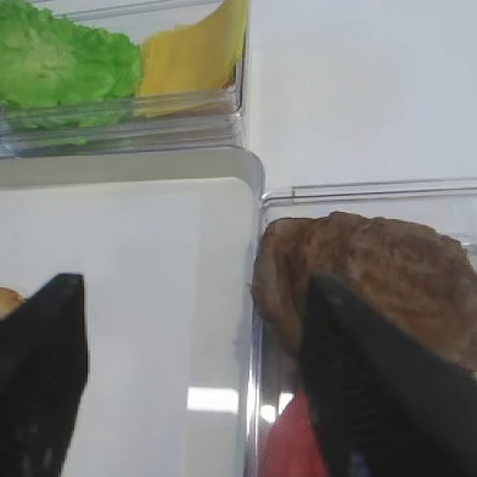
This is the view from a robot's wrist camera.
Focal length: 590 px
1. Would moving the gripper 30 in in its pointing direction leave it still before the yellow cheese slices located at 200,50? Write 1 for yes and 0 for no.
0
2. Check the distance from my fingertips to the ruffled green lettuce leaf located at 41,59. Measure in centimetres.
38.6
